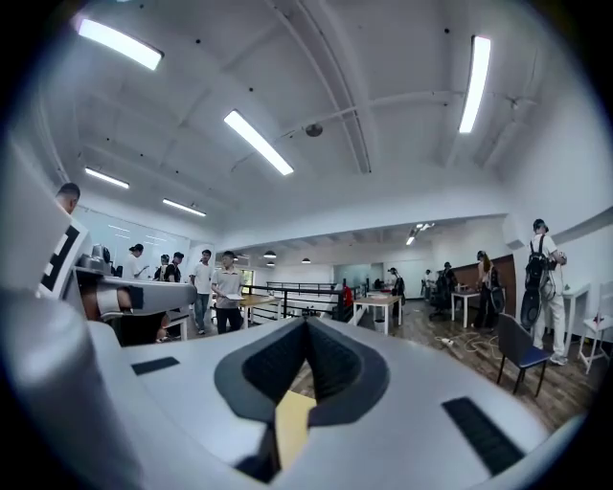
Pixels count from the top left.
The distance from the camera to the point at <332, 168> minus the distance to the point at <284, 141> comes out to 0.72 metres.
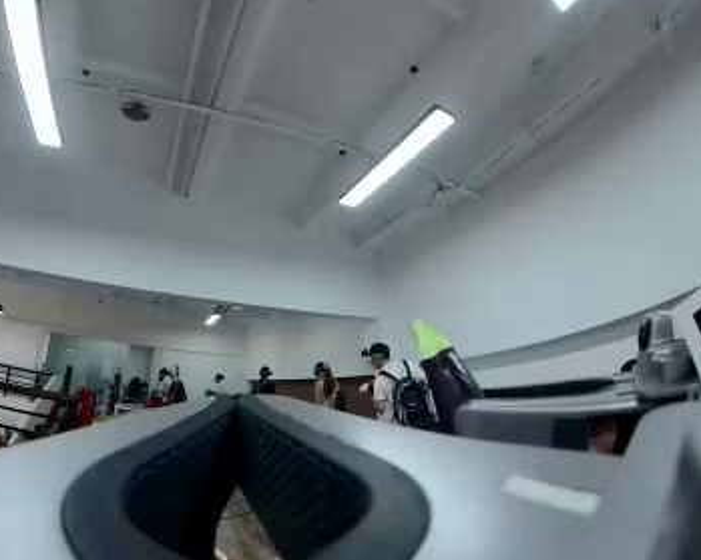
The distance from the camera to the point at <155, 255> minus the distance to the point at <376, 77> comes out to 0.45 metres.
